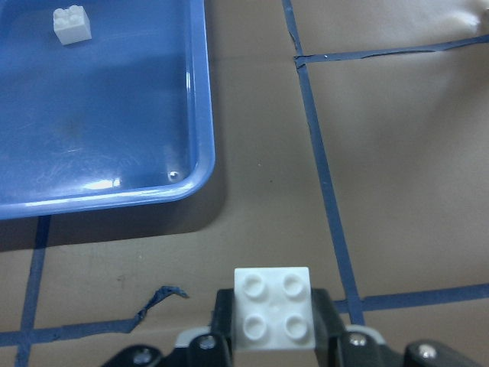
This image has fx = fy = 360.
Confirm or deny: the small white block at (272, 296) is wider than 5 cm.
Nope.
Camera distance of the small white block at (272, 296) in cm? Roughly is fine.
15 cm.
